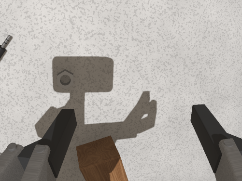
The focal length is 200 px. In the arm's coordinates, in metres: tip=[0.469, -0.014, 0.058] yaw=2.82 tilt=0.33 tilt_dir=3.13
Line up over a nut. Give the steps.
Nut: at (63, 84)
Going straight down, the gripper lands at: (102, 75)
Error right in the picture: about -0.041 m
Error up in the picture: about -0.003 m
Picture right, in the arm's axes = (cos(yaw), sin(yaw)) = (cos(2.82), sin(2.82)) = (-0.949, 0.316)
Picture up, in the arm's axes = (-sin(yaw), cos(yaw)) = (-0.316, -0.949)
Move = error right * picture right + error up * picture up = -0.041 * (-0.949, 0.316) + (-0.003) * (-0.316, -0.949) = (0.040, -0.010) m
Goal = tip + move = (0.469, -0.014) + (0.040, -0.010) = (0.509, -0.024) m
Length of the move = sqrt(0.040^2 + (-0.010)^2) = 0.041 m
Already lined up (within 0.02 m)? 0.041 >= 0.02, so no
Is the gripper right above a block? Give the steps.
Block: at (101, 164)
Going straight down, the gripper lands at: (102, 75)
Error right in the picture: about -0.016 m
Error up in the picture: about -0.079 m
Picture right, in the arm's axes = (cos(yaw), sin(yaw)) = (cos(2.82), sin(2.82)) = (-0.949, 0.316)
Picture up, in the arm's axes = (-sin(yaw), cos(yaw)) = (-0.316, -0.949)
Move = error right * picture right + error up * picture up = -0.016 * (-0.949, 0.316) + (-0.079) * (-0.316, -0.949) = (0.040, 0.070) m
Goal = tip + move = (0.469, -0.014) + (0.040, 0.070) = (0.509, 0.056) m
Length of the move = sqrt(0.040^2 + 0.070^2) = 0.081 m
Lined up (within 0.02 m)? 0.081 >= 0.02, so no
